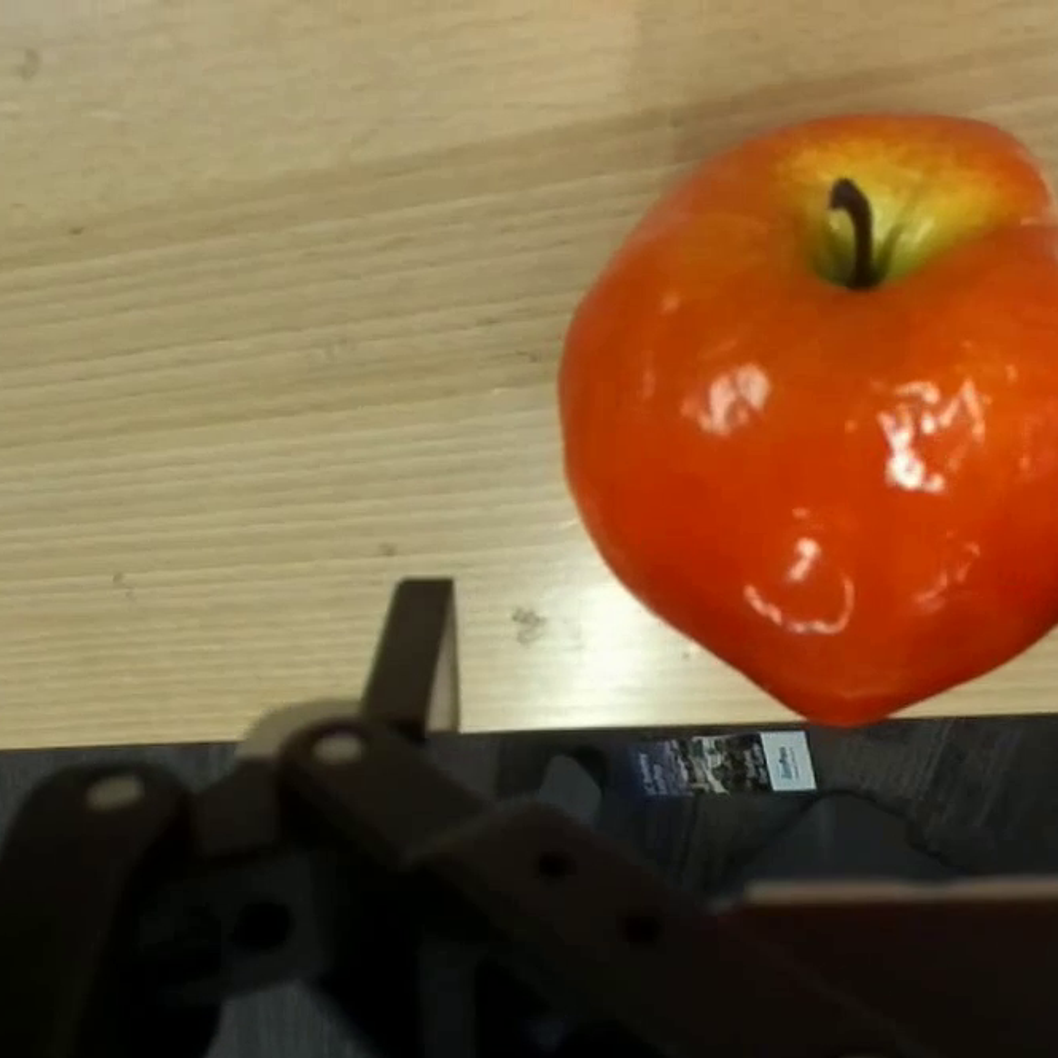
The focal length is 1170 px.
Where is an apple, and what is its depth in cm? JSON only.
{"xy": [855, 400], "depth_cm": 13.4}
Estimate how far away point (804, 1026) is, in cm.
7.0
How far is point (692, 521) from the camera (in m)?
0.146
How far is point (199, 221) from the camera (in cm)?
21.6
